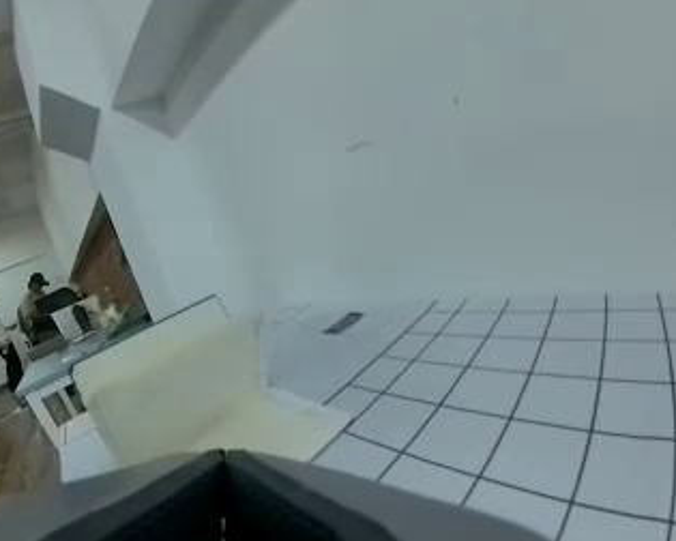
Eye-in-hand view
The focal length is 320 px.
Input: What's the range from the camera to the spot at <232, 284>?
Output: 38.6 inches
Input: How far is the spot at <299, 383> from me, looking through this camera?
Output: 16.7 inches
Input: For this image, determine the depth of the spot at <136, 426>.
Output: 10.5 inches
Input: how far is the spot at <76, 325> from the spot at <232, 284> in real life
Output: 55.6 inches
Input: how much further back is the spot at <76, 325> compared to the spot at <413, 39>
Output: 43.6 inches
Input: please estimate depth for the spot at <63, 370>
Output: 36.1 inches
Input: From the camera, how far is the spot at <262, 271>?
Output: 33.7 inches
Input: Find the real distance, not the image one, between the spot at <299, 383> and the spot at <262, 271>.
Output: 19.0 inches
